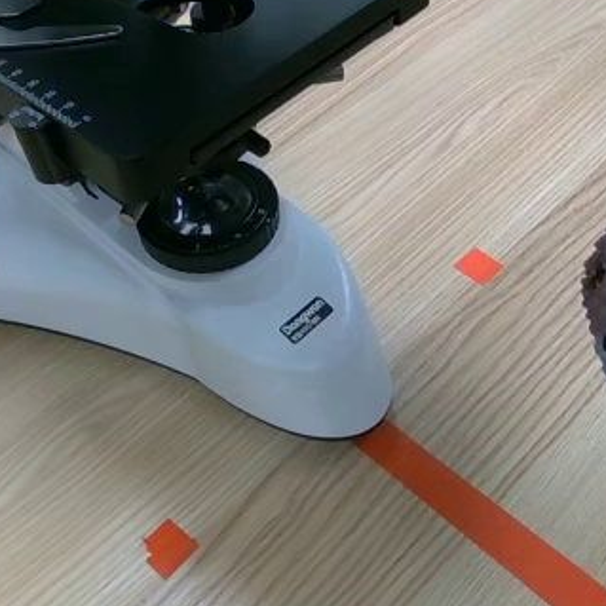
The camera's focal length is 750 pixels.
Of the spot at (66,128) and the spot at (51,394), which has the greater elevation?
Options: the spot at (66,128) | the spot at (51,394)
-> the spot at (66,128)
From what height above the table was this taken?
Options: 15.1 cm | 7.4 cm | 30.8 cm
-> 30.8 cm
